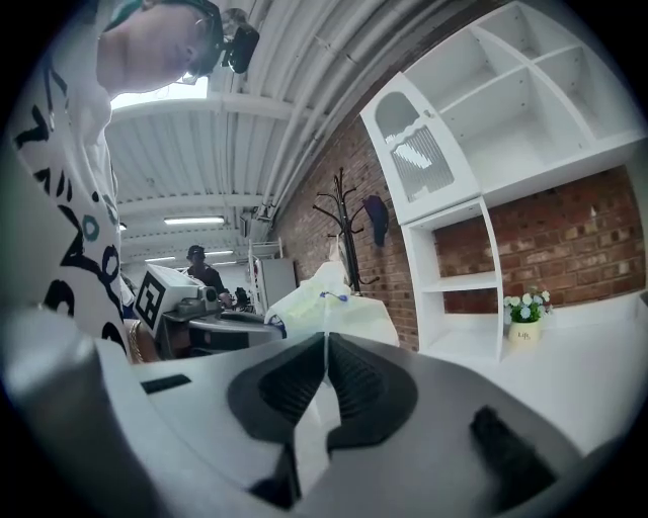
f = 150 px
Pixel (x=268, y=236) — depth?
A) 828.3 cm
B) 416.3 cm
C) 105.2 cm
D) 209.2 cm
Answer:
B
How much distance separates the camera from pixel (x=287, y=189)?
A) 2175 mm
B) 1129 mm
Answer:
A
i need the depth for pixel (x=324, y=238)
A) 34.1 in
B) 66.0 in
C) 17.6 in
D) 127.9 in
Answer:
B
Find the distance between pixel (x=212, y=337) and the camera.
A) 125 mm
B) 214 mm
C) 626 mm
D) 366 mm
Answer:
A
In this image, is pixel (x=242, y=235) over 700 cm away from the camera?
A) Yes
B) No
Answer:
B
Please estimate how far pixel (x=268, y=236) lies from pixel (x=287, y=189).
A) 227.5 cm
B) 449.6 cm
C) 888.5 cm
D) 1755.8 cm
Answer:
A
